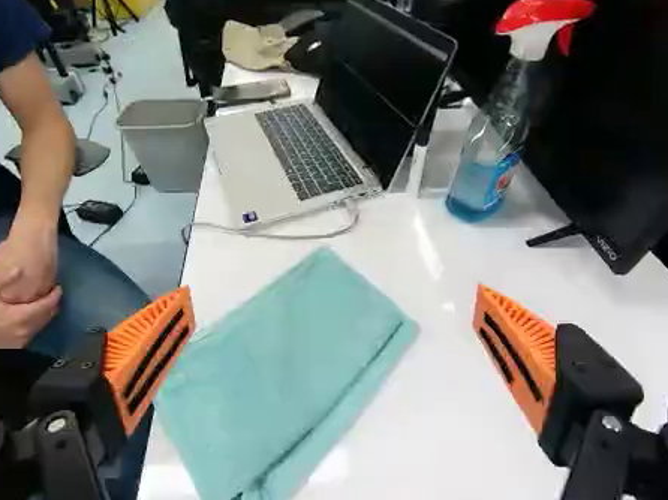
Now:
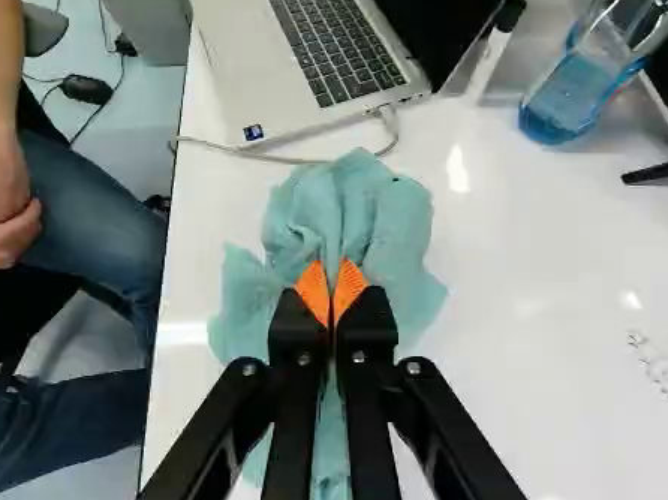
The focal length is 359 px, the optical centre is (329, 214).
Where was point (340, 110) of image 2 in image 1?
[314, 201]
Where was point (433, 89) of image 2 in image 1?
[383, 187]
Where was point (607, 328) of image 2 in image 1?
hidden
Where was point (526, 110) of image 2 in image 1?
[448, 198]
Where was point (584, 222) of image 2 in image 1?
[501, 273]
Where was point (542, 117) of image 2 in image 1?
[462, 203]
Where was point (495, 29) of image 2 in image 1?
[416, 145]
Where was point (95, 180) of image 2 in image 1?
[109, 272]
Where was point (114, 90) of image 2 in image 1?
[125, 212]
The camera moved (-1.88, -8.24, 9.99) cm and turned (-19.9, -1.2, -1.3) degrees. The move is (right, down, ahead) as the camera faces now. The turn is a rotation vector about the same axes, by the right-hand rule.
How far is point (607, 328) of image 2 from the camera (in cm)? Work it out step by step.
Same point in image 1: hidden, so can't triangulate
Depth ≈ 29.3 cm
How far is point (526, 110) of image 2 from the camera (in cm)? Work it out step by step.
Same point in image 1: (448, 198)
Lens distortion: small
With the camera's turn undone = (448, 198) rotated by (19.9, 1.2, 1.3) degrees = (468, 68)
Shift in x = 468 - 526 = -58 px
Pixels from centre = 468 - 329 = 139 px
Depth = (focal length × move right - pixels from centre × move ahead) / shift = (359 × (-1.88) - 139 × 9.99) / (-58) = (-674.92 - 1388.61) / (-58) = -2063.53 / (-58) = 35.6 cm
